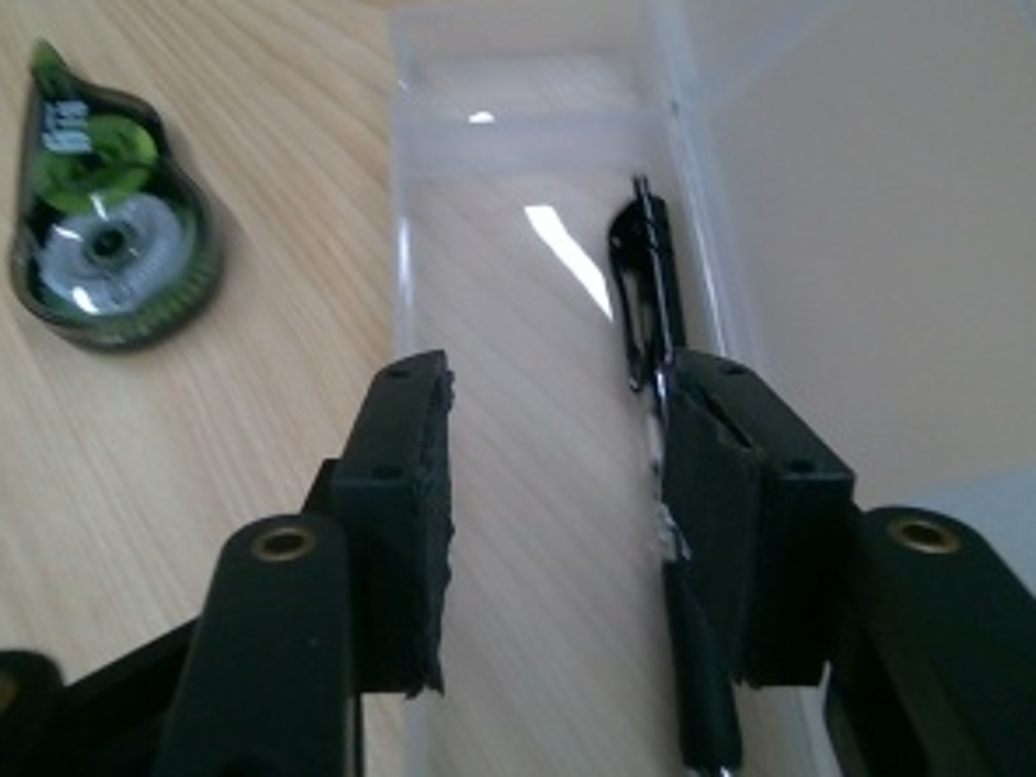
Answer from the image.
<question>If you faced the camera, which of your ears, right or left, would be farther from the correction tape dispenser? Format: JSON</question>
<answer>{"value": "left"}</answer>
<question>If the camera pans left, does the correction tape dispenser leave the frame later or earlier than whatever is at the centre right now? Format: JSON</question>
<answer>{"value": "later"}</answer>
